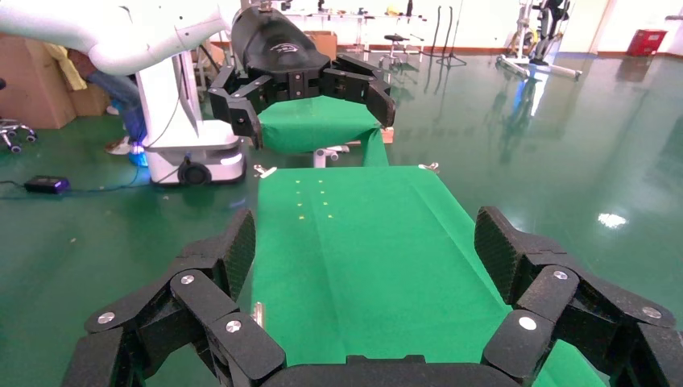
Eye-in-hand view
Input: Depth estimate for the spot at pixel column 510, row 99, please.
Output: Close to 344.1 centimeters.
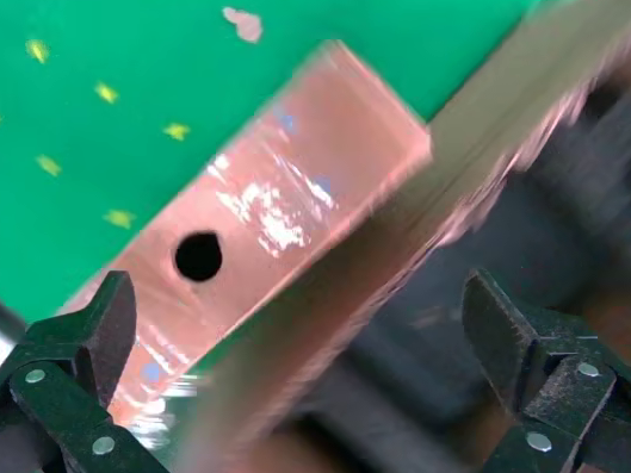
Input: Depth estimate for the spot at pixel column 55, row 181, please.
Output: Close to 41.7 centimeters.
